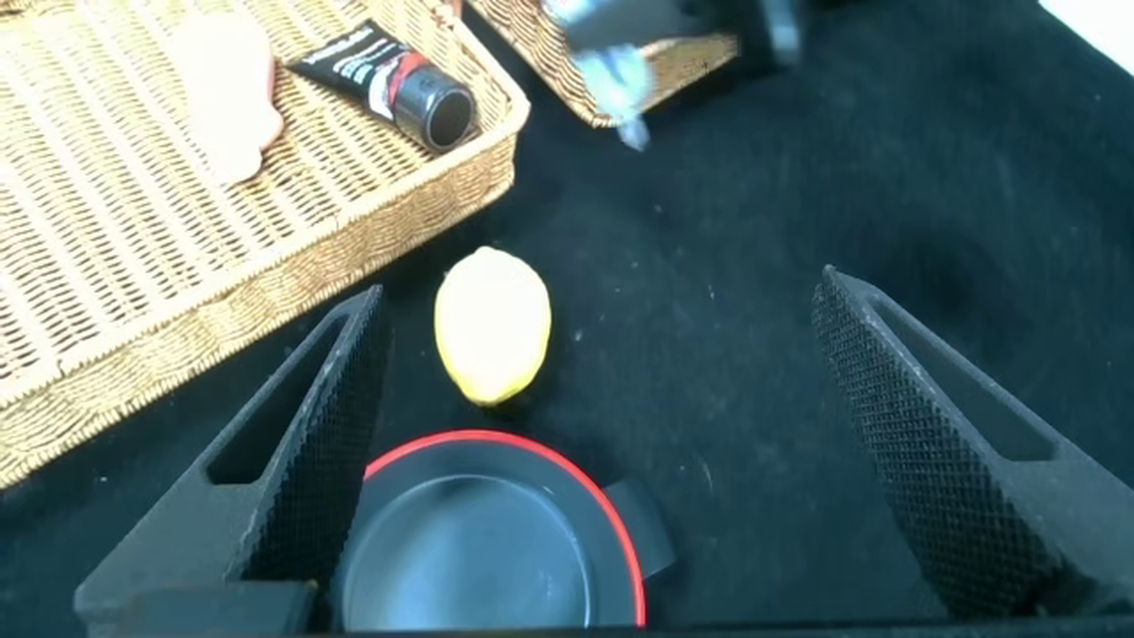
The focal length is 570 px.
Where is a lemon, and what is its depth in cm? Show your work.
Position in the image: (493, 326)
Endpoints: (454, 266), (531, 381)
Apparent span = √((531 - 454)² + (381 - 266)²) = 138 px
True span ≈ 7.5 cm
Distance from the camera = focal length × true span / apparent span = 570 × 7.5 / 138 = 31.0 cm
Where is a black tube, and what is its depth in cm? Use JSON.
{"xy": [394, 80], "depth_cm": 35.6}
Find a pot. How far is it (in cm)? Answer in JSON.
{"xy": [479, 550], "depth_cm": 29.9}
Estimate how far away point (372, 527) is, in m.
0.293
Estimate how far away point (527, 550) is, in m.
0.303
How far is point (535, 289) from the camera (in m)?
0.309
